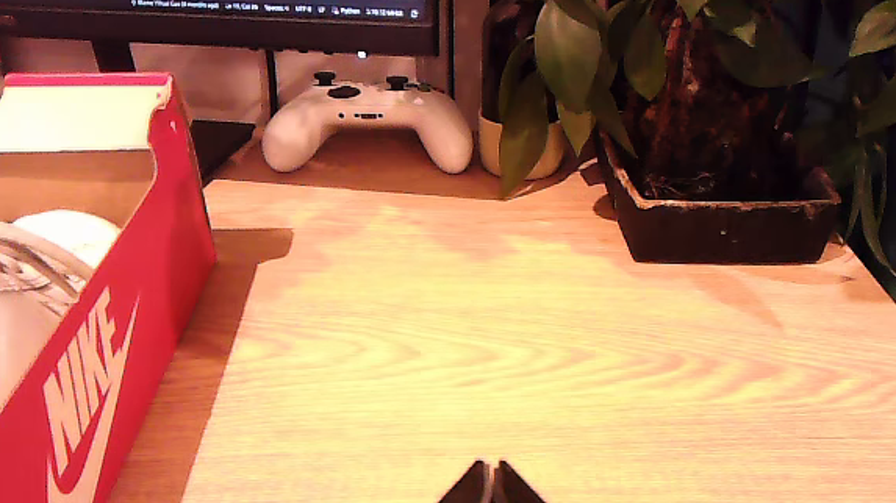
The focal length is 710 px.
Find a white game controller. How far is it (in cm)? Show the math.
Location: (333, 105)
Edges: (269, 121), (465, 123)
Span in the image = √((465 − 269)² + (123 − 121)²) = 196 px
Real span ≈ 14.7 cm
Depth = focal length × real span / span in the image = 710 × 14.7 / 196 = 53.2 cm
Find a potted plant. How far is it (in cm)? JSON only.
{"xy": [670, 53], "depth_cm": 42.1}
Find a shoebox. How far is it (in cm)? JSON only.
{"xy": [93, 144], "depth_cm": 37.4}
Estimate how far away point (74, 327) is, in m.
0.251
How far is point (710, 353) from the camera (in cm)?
36.7
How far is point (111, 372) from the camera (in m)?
0.283
